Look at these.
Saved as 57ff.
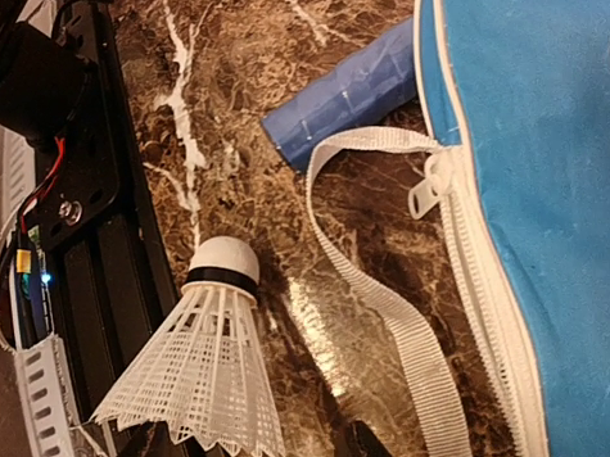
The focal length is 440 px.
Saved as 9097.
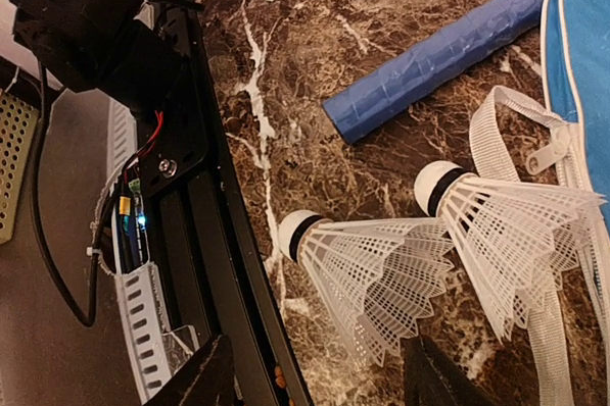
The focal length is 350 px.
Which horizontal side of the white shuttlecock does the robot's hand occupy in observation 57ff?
right
